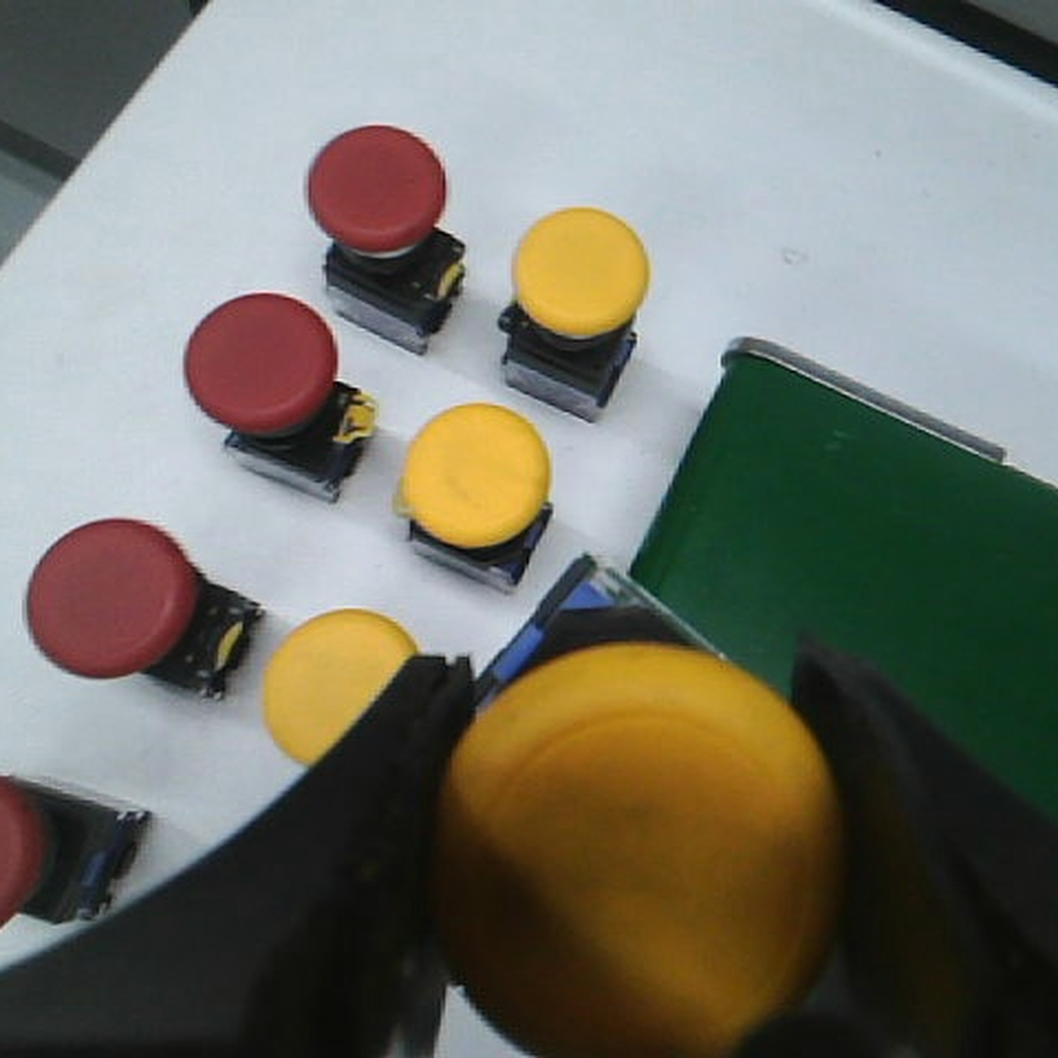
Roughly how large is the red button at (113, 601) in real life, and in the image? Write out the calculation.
Real size ≈ 3.8 cm
Endpoints: (55, 543), (166, 654)
Size in pixels = √((166 - 55)² + (654 - 543)²) = 157 px
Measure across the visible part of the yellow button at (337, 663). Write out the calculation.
Real size ≈ 3.6 cm
Endpoints: (271, 730), (383, 618)
Size in pixels = √((383 - 271)² + (730 - 618)²) = 158 px
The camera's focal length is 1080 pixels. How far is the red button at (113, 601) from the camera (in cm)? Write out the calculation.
Depth = focal length × real size / size in pixels = 1080 × 3.8 / 157 = 26.1 cm
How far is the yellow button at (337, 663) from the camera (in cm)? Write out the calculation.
Depth = focal length × real size / size in pixels = 1080 × 3.6 / 158 = 24.6 cm
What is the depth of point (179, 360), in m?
0.35
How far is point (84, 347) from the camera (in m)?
0.35
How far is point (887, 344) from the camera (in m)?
0.38
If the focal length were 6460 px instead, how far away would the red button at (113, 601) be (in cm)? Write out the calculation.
Depth = focal length × real size / size in pixels = 6460 × 3.8 / 157 = 156.4 cm
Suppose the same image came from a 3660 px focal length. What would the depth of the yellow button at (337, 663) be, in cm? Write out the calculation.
Depth = focal length × real size / size in pixels = 3660 × 3.6 / 158 = 83.4 cm
